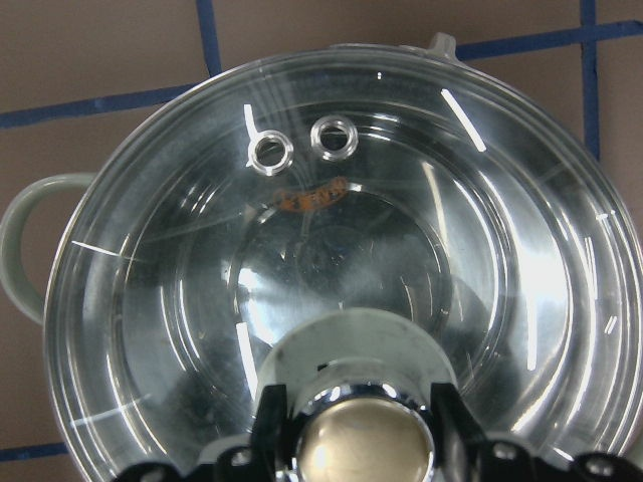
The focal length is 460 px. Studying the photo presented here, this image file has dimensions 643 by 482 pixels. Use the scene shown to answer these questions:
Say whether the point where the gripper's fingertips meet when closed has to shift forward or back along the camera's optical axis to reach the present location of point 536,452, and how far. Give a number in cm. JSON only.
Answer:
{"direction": "forward", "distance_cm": 5.1}

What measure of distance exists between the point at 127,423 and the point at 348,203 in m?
0.150

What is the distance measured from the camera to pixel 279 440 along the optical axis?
0.128m

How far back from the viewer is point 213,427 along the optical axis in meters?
0.228

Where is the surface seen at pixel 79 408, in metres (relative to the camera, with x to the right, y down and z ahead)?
(-0.100, 0.069, 0.186)

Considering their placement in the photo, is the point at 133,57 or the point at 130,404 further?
the point at 133,57

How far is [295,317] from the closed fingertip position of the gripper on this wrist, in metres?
0.123

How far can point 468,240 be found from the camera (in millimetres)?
264

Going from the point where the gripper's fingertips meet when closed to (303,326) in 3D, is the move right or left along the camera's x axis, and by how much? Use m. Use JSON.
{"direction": "left", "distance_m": 0.019}

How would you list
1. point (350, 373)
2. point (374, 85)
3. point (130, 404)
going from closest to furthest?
point (350, 373)
point (374, 85)
point (130, 404)

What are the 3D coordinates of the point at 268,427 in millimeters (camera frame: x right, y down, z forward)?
(-16, 52, 127)

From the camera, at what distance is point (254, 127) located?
0.187 m

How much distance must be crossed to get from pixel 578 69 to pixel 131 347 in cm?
30.9

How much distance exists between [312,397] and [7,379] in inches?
12.29

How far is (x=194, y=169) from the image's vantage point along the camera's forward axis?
19.2 centimetres

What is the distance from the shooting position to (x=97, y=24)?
0.961 feet

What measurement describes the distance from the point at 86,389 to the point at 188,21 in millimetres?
224

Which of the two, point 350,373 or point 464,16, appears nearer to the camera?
point 350,373

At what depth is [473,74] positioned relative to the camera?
171 millimetres

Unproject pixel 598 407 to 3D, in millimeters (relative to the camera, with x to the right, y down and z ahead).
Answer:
(117, 73, 200)

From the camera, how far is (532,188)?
192 mm

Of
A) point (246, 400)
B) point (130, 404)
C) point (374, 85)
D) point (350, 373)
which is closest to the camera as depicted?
point (350, 373)

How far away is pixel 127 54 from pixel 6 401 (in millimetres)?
264

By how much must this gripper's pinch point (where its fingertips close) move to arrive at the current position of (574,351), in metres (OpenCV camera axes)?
(0.099, -0.009, 0.047)

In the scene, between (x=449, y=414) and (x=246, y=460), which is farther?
(x=449, y=414)

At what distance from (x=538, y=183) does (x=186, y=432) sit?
7.53 inches

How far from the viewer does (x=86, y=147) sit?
0.306 meters
